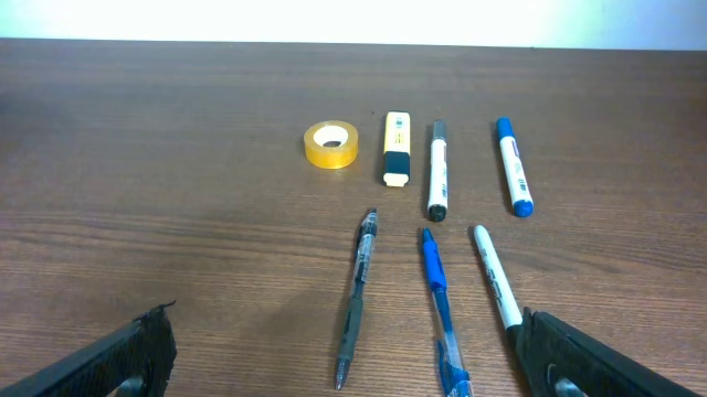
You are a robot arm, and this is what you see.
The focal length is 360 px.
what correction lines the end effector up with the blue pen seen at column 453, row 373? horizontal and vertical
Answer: 59 mm to the right, 107 mm down
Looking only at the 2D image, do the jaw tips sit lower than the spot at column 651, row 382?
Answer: no
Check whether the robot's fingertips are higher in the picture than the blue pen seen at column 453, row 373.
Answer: yes
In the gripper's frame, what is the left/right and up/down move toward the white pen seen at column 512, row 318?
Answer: 103 mm to the right, 94 mm down
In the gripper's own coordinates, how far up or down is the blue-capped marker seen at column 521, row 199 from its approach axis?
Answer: 54 mm down
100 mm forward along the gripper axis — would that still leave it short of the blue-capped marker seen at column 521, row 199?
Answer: yes
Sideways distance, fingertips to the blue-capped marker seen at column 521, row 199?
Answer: 142 mm to the right
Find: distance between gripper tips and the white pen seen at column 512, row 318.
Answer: 173 mm
